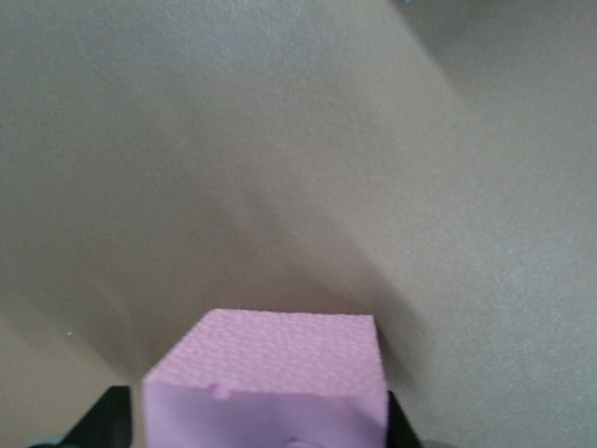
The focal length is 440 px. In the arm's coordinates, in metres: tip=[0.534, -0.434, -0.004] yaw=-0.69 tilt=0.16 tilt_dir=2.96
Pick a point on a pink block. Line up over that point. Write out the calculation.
Pink block: at (267, 407)
Spot straight below the gripper: (253, 409)
Offset right in the image: about 0.017 m
Offset up in the image: about 0.036 m
Image right, in the arm's axes = (cos(yaw), sin(yaw)) = (cos(-0.69), sin(-0.69)) = (0.771, -0.637)
Image up, in the arm's axes = (-sin(yaw), cos(yaw)) = (0.637, 0.771)
Move = offset right * image right + offset up * image up = 0.017 * (0.771, -0.637) + 0.036 * (0.637, 0.771) = (0.036, 0.017) m
New position = tip + move = (0.534, -0.434) + (0.036, 0.017) = (0.570, -0.417) m
Distance to move = sqrt(0.036^2 + 0.017^2) = 0.040 m
Lined up already (within 0.02 m)? 0.040 >= 0.02, so no
